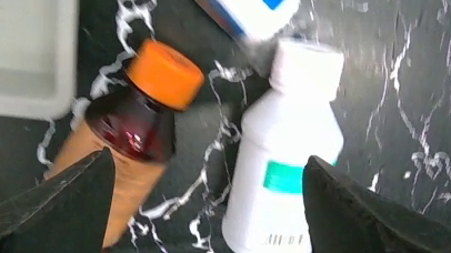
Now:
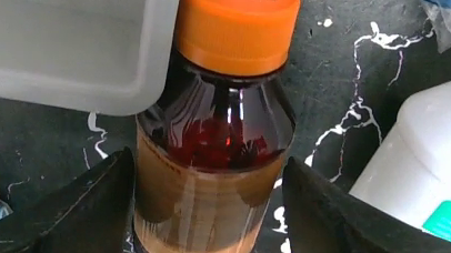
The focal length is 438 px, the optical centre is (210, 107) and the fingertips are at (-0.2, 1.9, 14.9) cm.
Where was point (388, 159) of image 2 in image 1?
[242, 152]
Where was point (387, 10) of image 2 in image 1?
[222, 53]
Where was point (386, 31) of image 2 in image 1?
[226, 66]
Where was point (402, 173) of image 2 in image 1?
[250, 158]
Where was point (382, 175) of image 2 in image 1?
[242, 167]
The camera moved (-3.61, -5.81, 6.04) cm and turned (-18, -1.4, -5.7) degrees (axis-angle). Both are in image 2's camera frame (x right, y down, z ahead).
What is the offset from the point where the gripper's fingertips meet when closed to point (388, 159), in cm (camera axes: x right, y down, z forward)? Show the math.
Match in image 1: (242, 152)
Lens distortion: small
With the camera's turn undone = (242, 152) rotated by (18, 1.4, 5.7) degrees = (256, 17)
Parallax in y = 17 − 159 = -142 px
Pixels from centre = 17 − 107 = -90 px
Depth = (focal length × move down − pixels from centre × move ahead) ÷ parallax = (438 × (-5.81) − (-90) × 6.04) ÷ (-142) = (-2544.78 − (-543.6)) ÷ (-142) = -2001.18 ÷ (-142) = 14.1 cm
Right of the camera = (x − centre x) × depth ÷ focal length = (388 − 210) × 14.1 ÷ 438 = 5.7 cm
Down from the camera = (y − centre y) × depth ÷ focal length = (159 − 107) × 14.1 ÷ 438 = 1.7 cm
Offset = (right, down, depth) − fingertips = (5.7, 1.7, 14.1) − (-0.2, 1.9, 14.9) = (5.9, -0.2, -0.8) cm
Would closing now pinch that exact spot? no
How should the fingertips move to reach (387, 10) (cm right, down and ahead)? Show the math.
Match in image 1: (222, 53)
Lens distortion: small
With the camera's turn undone = (222, 53) rotated by (18, 1.4, 5.7) degrees = (248, -95)
Parallax in x = 248 − 387 = -139 px
Pixels from centre = 248 − 210 = 38 px
Depth = (focal length × move right − pixels from centre × move ahead) ÷ parallax = (438 × (-3.61) − 38 × 6.04) ÷ (-139) = (-1581.18 − 229.52) ÷ (-139) = -1810.7 ÷ (-139) = 13.0 cm
Right of the camera = (x − centre x) × depth ÷ focal length = (387 − 210) × 13.0 ÷ 438 = 5.3 cm
Down from the camera = (y − centre y) × depth ÷ focal length = (10 − 107) × 13.0 ÷ 438 = -2.9 cm
Offset = (right, down, depth) − fingertips = (5.3, -2.9, 13.0) − (-0.2, 1.9, 14.9) = (5.5, -4.8, -1.9) cm
Would closing now pinch that exact spot? no
